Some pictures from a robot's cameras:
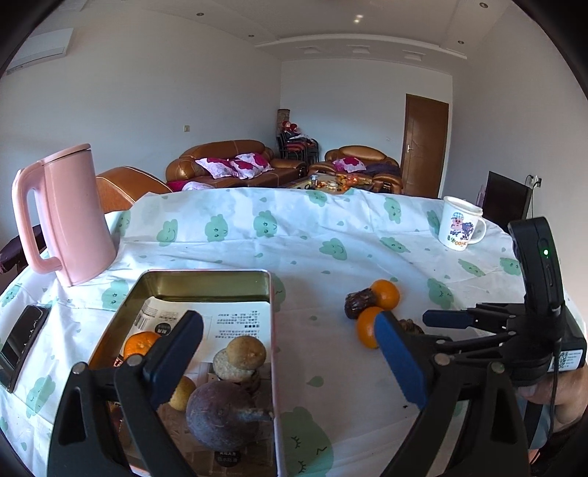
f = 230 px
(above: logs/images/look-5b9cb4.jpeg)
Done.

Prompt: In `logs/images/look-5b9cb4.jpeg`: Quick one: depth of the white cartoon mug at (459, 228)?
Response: roughly 0.4 metres

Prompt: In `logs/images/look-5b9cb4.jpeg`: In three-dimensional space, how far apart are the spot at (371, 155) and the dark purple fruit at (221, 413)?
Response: roughly 4.1 metres

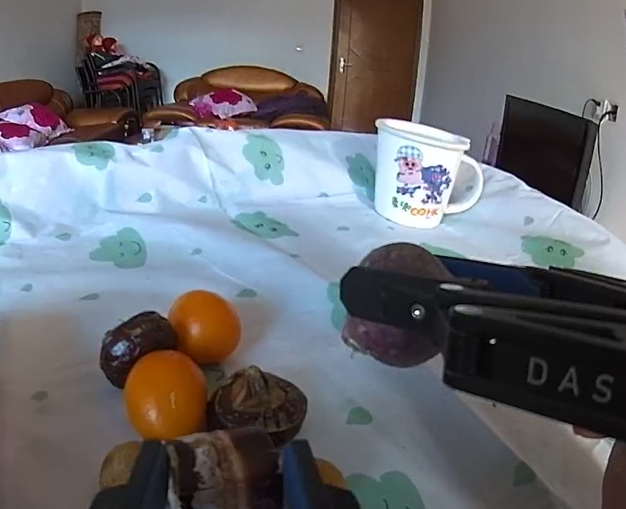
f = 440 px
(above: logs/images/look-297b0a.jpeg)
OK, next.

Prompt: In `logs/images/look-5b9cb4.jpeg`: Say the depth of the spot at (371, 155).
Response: roughly 3.5 metres

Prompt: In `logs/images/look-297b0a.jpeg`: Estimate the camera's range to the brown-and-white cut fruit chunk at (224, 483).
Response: roughly 0.1 metres

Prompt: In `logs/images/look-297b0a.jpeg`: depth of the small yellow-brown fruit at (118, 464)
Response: roughly 0.1 metres

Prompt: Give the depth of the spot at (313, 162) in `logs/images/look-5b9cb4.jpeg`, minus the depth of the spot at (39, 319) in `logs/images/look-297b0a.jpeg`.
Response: 3.9 metres

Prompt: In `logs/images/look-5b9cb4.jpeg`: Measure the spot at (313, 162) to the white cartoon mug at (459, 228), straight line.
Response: roughly 4.1 metres

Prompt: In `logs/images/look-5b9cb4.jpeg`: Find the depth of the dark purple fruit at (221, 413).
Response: roughly 0.1 metres

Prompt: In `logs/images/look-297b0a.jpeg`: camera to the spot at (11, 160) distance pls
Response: roughly 0.3 metres

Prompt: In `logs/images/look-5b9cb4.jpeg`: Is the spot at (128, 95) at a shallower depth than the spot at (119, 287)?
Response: no

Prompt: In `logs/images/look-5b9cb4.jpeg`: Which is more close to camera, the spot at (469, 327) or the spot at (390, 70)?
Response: the spot at (469, 327)

